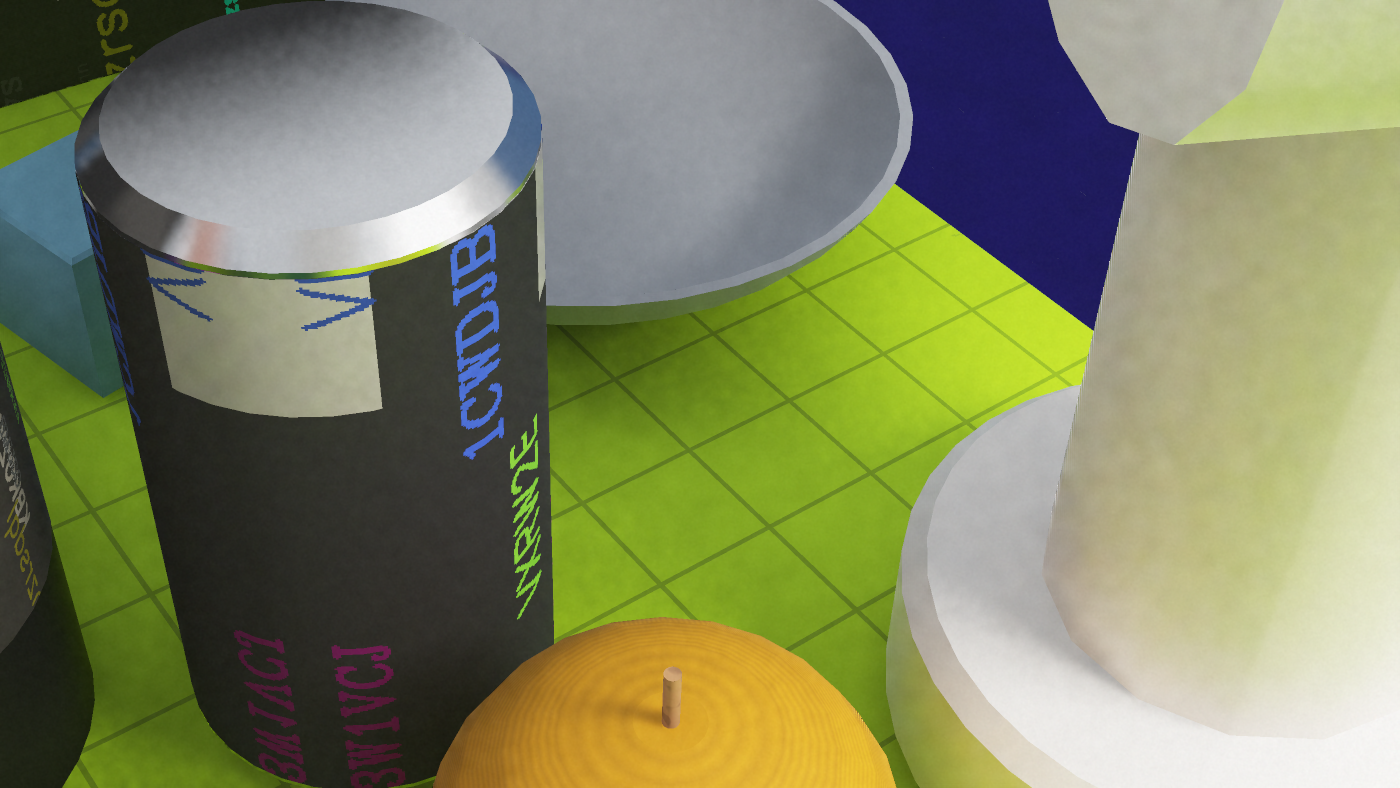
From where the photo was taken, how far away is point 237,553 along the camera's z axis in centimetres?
28.6

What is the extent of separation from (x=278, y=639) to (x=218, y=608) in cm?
1.1

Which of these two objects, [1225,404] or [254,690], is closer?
[1225,404]

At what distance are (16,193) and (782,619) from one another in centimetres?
18.1

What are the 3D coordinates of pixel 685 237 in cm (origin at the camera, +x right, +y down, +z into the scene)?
(-0.3, -3.7, 44.2)

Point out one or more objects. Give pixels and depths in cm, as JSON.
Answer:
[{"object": "can", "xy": [333, 372], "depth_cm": 25.9}]

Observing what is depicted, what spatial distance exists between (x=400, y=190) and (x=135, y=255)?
36 mm

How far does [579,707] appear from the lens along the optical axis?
0.262 m

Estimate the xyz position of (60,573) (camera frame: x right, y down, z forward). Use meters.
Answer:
(-0.109, 0.031, 0.321)

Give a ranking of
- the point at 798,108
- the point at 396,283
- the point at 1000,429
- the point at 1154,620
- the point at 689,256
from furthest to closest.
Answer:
the point at 798,108 > the point at 689,256 > the point at 1000,429 > the point at 1154,620 > the point at 396,283

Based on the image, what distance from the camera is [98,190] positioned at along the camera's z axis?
25.6 cm

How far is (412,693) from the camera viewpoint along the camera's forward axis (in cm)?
30.9

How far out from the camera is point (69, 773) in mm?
329

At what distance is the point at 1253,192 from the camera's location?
0.796 feet

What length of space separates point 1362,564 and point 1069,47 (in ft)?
0.289

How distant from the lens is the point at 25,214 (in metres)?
0.385

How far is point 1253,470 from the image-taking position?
26.7cm

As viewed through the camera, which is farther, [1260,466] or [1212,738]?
[1212,738]
